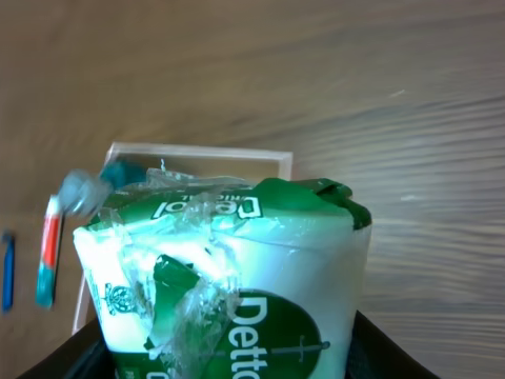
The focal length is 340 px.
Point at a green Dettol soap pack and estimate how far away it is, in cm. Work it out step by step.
Position in the image: (224, 263)
Edges: (86, 278), (362, 278)
Size in pixels = 362 − 86 = 276 px
Real size ≈ 5.5 cm
Distance from the camera = focal length × real size / size in pixels = 340 × 5.5 / 276 = 6.8 cm
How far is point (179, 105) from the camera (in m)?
0.457
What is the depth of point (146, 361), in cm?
6.7
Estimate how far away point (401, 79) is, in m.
0.359
